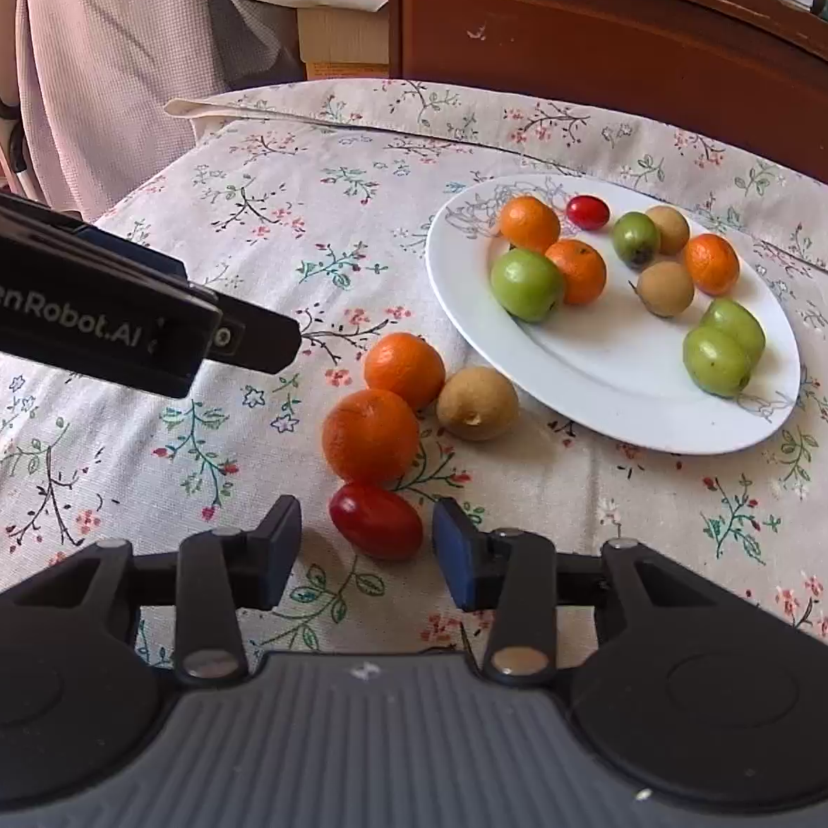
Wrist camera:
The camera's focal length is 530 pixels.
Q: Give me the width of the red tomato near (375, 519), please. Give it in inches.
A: 0.8
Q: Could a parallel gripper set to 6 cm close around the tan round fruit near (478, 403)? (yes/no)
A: Yes
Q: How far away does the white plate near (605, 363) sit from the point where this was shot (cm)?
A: 20.8
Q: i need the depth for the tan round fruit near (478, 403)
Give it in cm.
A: 17.5
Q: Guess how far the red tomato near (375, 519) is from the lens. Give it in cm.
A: 15.3
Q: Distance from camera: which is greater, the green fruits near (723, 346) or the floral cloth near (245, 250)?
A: floral cloth
